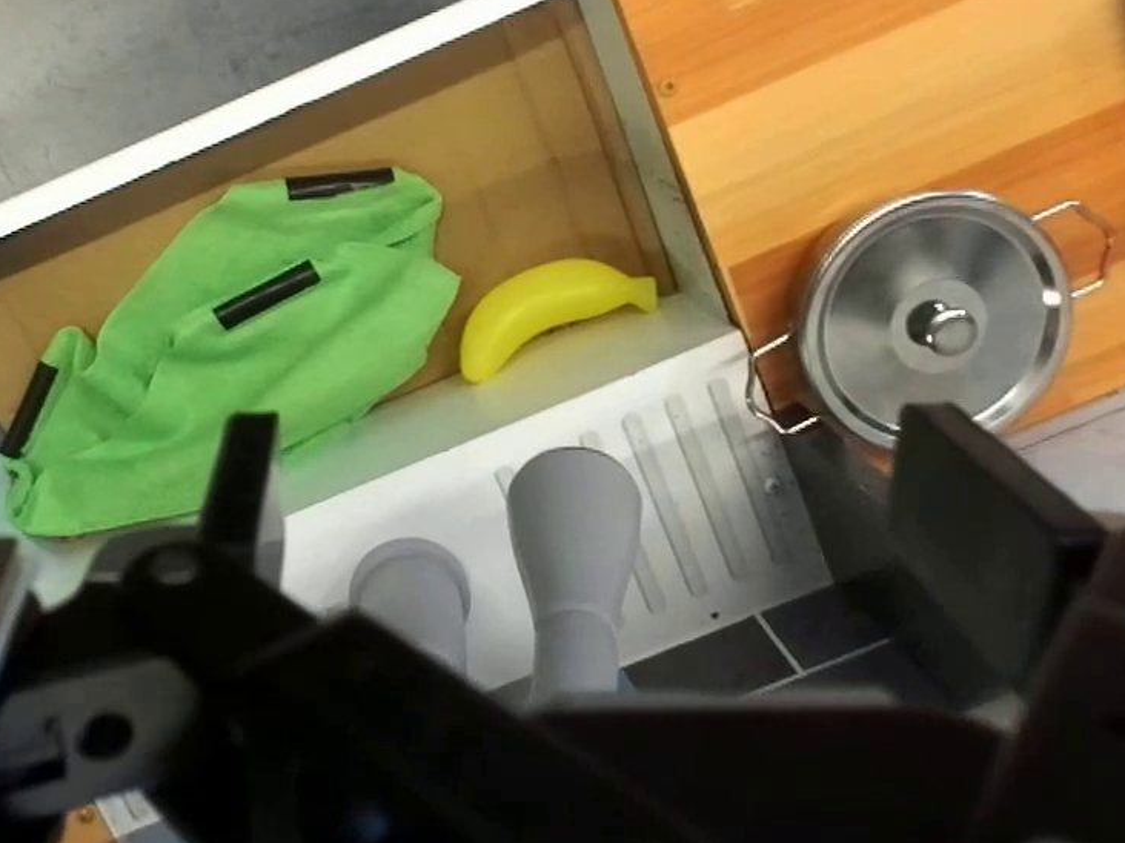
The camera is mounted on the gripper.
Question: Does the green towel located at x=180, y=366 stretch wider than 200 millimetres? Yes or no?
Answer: no

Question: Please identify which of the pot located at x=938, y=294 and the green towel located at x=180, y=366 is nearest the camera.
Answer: the pot

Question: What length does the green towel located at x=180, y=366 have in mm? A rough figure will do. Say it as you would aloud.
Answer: two hundred forty-eight millimetres

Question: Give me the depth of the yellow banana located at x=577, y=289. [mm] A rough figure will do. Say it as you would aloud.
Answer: five hundred eleven millimetres

